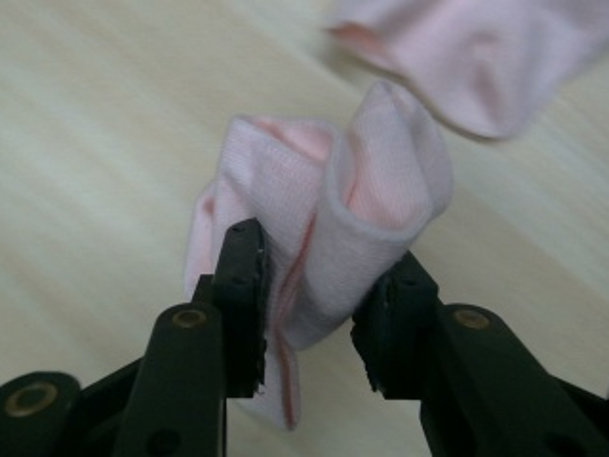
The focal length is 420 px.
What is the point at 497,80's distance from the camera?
161 mm

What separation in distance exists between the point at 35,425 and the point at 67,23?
0.564ft

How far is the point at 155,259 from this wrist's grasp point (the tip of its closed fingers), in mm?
84

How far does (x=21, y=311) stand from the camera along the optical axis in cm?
17.1

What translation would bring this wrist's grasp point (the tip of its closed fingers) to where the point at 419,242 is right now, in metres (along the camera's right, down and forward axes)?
(0.045, -0.001, 0.053)

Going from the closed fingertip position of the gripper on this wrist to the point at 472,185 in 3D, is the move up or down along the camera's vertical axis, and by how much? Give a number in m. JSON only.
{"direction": "up", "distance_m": 0.023}

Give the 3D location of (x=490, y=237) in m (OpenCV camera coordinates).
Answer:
(0.071, 0.003, 0.165)

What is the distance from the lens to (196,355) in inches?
2.34

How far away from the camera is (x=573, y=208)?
0.16 metres

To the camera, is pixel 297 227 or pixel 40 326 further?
pixel 40 326

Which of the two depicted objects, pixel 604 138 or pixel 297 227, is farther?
pixel 604 138

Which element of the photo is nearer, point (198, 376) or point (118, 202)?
point (198, 376)

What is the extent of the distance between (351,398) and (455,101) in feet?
0.41

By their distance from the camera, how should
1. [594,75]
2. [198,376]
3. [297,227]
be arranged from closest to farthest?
[198,376], [297,227], [594,75]

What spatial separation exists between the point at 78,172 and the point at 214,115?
6.3cm

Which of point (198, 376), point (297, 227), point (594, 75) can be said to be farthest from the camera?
point (594, 75)

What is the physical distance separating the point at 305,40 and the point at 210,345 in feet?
0.45

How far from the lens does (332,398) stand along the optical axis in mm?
170

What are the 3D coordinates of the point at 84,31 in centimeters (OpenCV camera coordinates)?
(-9.1, -8.2, 16.4)

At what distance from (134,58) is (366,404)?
170 millimetres

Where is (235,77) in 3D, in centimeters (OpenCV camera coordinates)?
(-2.8, -6.0, 16.3)

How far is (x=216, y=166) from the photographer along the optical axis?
0.17 m

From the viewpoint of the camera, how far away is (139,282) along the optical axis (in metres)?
0.17

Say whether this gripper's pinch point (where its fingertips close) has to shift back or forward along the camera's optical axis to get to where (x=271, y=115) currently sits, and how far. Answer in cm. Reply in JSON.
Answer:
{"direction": "forward", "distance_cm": 5.2}

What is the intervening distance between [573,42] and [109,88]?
0.18m

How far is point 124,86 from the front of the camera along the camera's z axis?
0.539 ft

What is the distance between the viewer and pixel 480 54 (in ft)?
0.53
